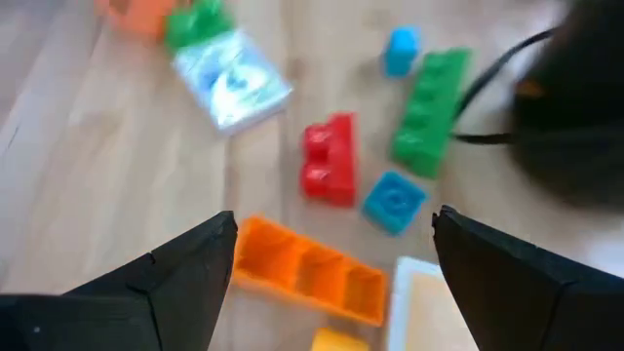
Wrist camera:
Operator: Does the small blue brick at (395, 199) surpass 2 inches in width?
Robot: No
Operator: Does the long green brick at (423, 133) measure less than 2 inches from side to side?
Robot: Yes
